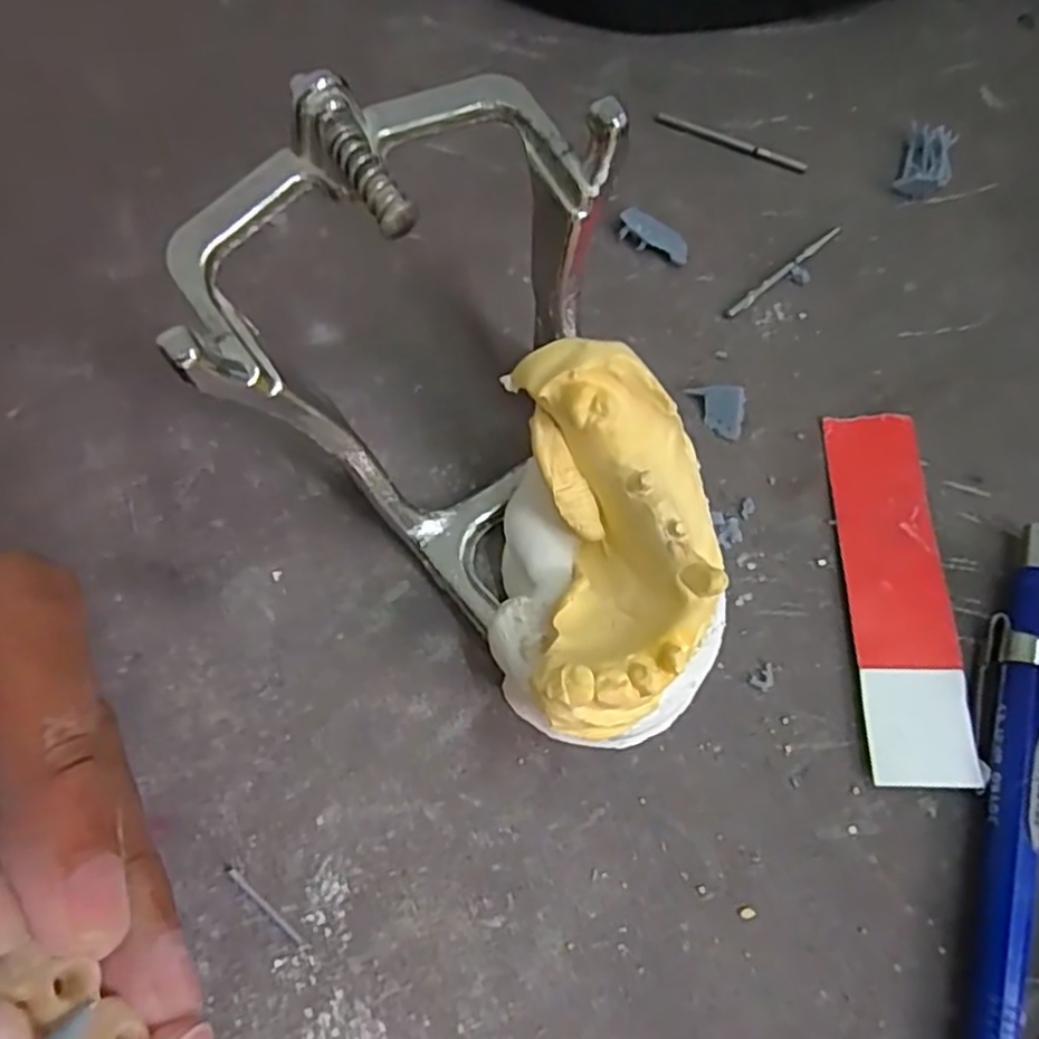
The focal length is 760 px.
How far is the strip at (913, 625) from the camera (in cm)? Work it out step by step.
Edges: (873, 414), (929, 788)
Physical size ≈ 8.3 cm
Apparent size = sqrt((929 - 873)^2 + (788 - 414)^2) = 378 px
Distance = focal length * physical size / apparent size = 760 * 8.3 / 378 = 16.7 cm
